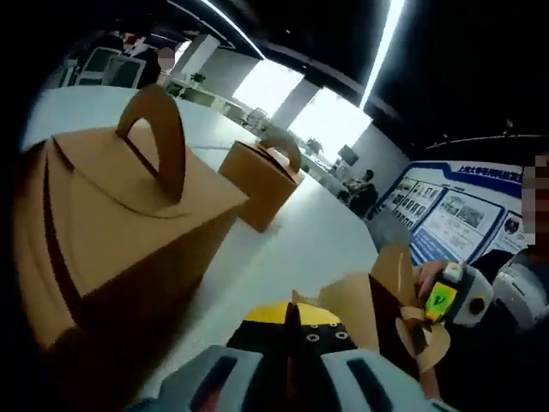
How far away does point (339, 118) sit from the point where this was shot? around 379.4 centimetres
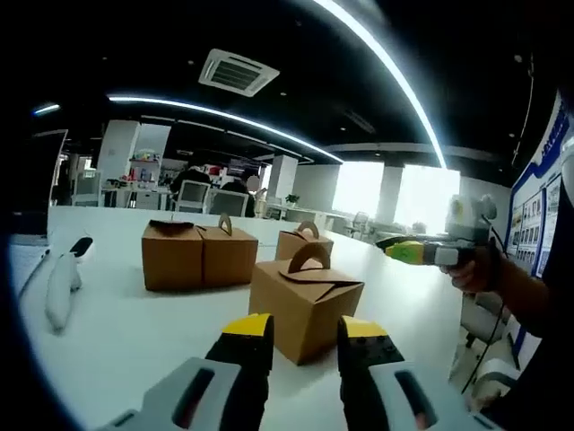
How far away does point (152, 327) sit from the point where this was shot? around 14.5 centimetres
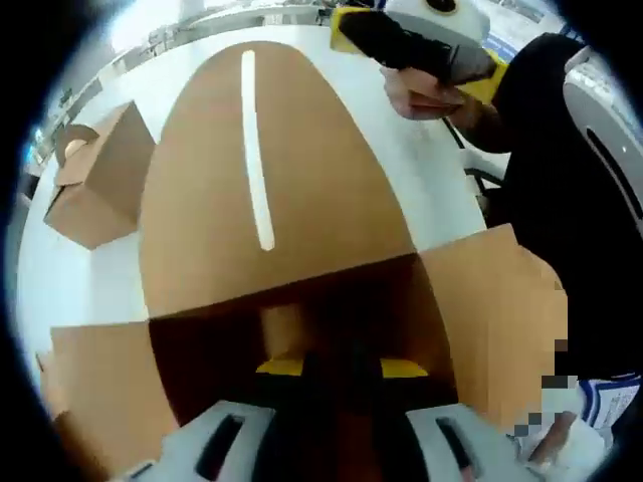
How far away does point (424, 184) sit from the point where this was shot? around 19.0 centimetres
